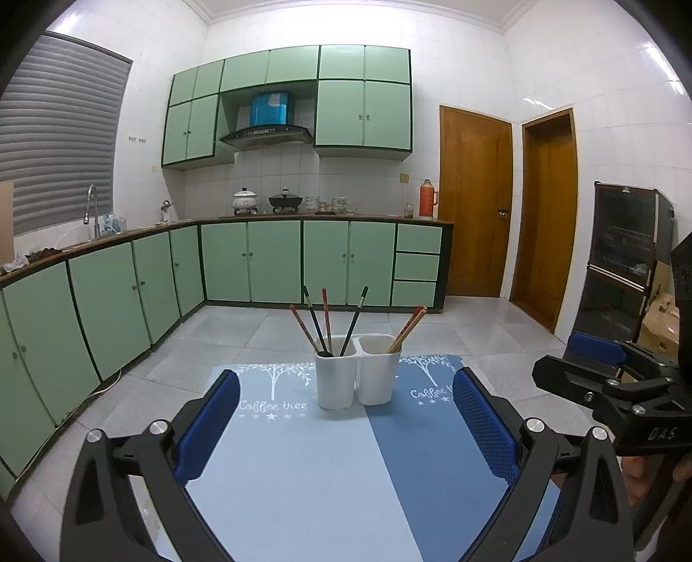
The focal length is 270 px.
Euclidean distance the blue two-tone mat at [302, 466] to the spot at pixel [328, 453]: 0.05 metres
the spot at pixel [326, 413] ↔ the white two-compartment holder at [356, 374] distance: 0.10 metres
camera range to the blue two-tone mat at [302, 466]: 0.34 metres
proximity winner the spot at pixel [395, 301] vs the spot at pixel [326, 413]: the spot at pixel [326, 413]
the white two-compartment holder at [356, 374] range from camera: 0.46 metres
